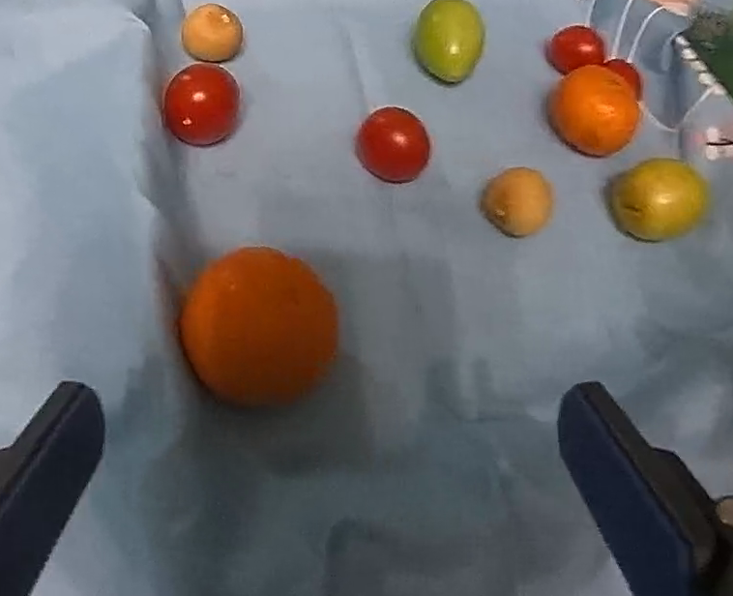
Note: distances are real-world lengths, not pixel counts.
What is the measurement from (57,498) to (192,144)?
0.530 ft

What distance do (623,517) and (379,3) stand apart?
0.905 feet

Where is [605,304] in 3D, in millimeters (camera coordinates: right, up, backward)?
(93, -4, -217)

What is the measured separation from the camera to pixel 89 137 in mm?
190

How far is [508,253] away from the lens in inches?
8.75

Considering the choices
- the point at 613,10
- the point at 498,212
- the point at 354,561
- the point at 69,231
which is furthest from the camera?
the point at 613,10

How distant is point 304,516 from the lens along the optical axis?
0.143m

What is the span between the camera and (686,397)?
0.176 m

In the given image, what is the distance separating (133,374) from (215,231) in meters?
0.069

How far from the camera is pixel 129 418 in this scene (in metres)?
0.150

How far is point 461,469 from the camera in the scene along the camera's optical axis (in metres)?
0.158

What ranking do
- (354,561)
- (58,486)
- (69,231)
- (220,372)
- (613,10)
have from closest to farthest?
1. (58,486)
2. (354,561)
3. (220,372)
4. (69,231)
5. (613,10)

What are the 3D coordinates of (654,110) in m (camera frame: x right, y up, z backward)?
(0.156, 0.096, -0.280)

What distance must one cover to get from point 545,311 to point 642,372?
43mm

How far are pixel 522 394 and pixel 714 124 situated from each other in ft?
0.583

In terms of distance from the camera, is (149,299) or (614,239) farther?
(614,239)

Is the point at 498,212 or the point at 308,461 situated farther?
the point at 498,212

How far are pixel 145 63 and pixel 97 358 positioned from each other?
11.2cm

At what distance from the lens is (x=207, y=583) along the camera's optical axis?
0.421 ft

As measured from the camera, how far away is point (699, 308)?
0.722 feet

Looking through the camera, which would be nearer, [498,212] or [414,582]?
[414,582]

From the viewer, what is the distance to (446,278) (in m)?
0.212

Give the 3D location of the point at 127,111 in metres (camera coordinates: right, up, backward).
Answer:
(-0.083, 0.063, -0.187)
